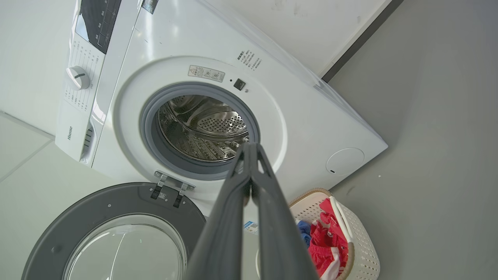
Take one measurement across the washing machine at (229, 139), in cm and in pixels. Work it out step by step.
Actual size ≈ 95.1 cm
Edge pixels: (55, 139), (381, 139)
Size in the image = 381 - 55 = 326 px
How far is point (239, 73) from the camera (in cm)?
44.4
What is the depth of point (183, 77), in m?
0.456
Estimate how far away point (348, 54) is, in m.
0.953
